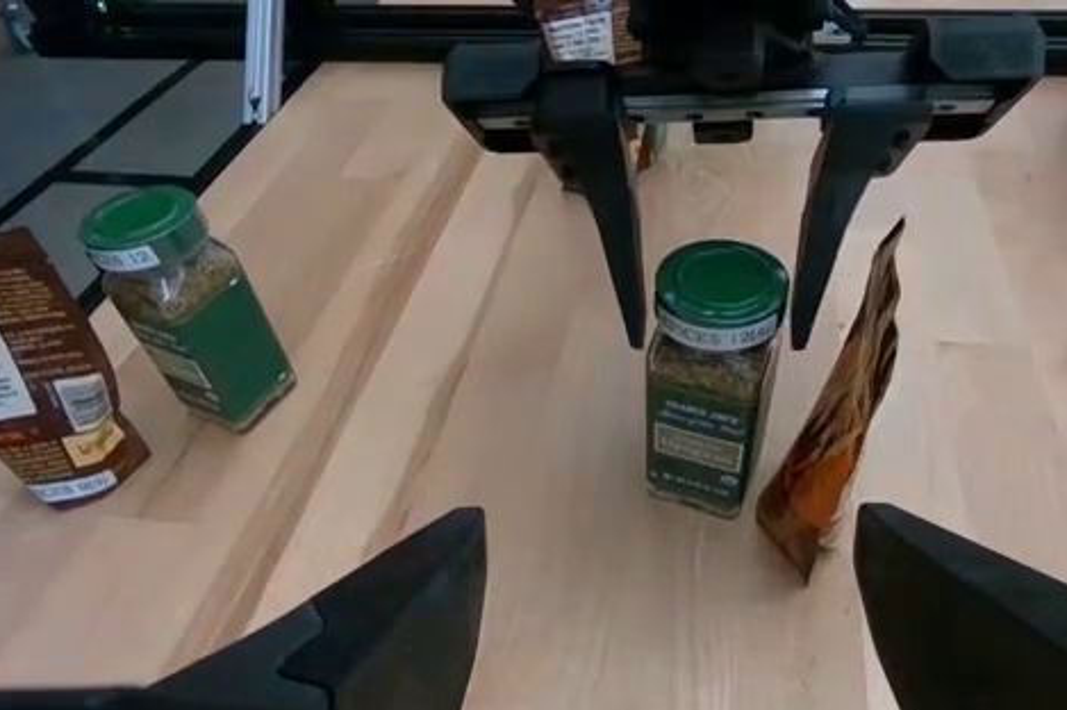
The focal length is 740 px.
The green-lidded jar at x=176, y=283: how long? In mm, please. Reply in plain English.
Along its longest axis, the green-lidded jar at x=176, y=283 measures 110 millimetres.
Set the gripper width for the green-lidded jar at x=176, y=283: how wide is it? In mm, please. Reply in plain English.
Side to side, the width of the green-lidded jar at x=176, y=283 is about 53 millimetres.
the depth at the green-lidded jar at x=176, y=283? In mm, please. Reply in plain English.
The z-distance from the camera to the green-lidded jar at x=176, y=283 is 295 millimetres.
